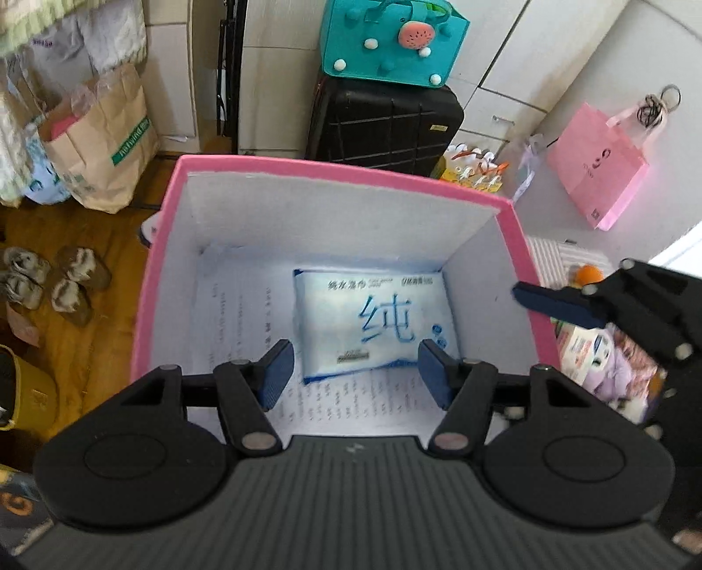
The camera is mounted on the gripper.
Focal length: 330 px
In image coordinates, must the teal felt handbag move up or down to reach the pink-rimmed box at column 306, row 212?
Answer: down
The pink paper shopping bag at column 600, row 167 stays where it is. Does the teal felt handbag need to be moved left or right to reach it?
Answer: right
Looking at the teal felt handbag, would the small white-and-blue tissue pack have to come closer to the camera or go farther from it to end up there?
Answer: farther
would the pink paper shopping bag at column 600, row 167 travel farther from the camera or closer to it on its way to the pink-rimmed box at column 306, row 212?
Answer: closer
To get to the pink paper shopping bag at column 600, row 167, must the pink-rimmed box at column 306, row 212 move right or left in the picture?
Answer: right
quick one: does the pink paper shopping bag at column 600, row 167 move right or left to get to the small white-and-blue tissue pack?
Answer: left
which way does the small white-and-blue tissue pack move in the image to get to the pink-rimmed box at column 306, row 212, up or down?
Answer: up
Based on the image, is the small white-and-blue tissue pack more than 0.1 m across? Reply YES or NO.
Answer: NO
